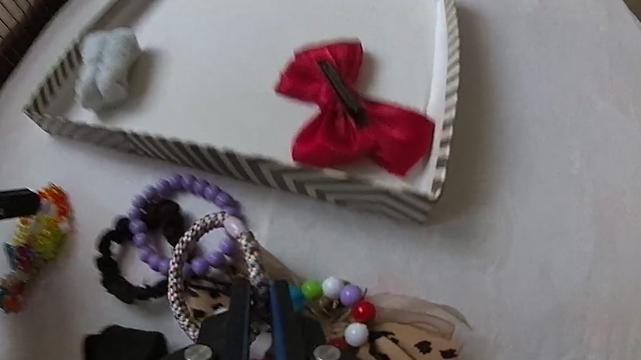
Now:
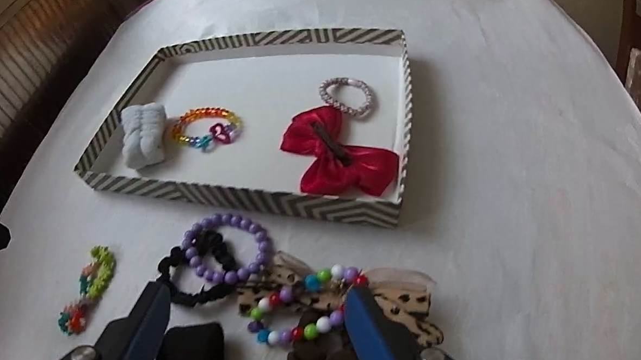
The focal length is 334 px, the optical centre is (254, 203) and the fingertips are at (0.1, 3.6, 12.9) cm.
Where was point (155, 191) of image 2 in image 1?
[109, 139]
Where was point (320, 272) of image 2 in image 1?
[306, 284]
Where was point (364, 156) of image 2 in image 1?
[386, 116]
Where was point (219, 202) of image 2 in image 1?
[182, 161]
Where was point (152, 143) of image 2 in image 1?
[110, 77]
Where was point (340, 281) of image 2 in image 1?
[332, 301]
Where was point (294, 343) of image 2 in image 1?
out of view
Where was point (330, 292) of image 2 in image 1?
[316, 313]
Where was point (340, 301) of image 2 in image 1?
[331, 331]
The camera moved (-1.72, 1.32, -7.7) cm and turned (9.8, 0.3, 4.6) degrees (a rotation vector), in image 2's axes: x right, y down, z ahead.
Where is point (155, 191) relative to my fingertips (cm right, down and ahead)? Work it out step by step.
Same point in image 1: (109, 139)
Lens distortion: too large to triangulate
Estimated depth: about 30.2 cm
Right of the camera: about -9.2 cm
Down from the camera: about -1.1 cm
From the fingertips = (right, down, depth) - fingertips = (-9.2, -1.1, 30.2) - (0.1, 3.6, 12.9) = (-9.3, -4.7, 17.3) cm
Between the fingers? no
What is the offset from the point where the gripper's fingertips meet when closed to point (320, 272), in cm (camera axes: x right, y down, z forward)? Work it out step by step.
Same point in image 1: (306, 284)
Lens distortion: small
Without the rotation = (306, 284) rotated by (-9.8, -0.3, -4.6) degrees = (316, 343)
Parallax in y = 343 - 272 = 71 px
Pixels from centre = 343 - 203 = 140 px
Depth = (focal length * move down - pixels from centre * move ahead) / parallax = (334 * 1.32 - 140 * (-7.7)) / 71 = (440.88 - (-1078)) / 71 = 1518.88 / 71 = 21.4 cm
Right of the camera: about 4.3 cm
Down from the camera: about 4.6 cm
From the fingertips = (right, down, depth) - fingertips = (4.3, 4.6, 21.4) - (0.1, 3.6, 12.9) = (4.2, 1.0, 8.5) cm
Between the fingers? no
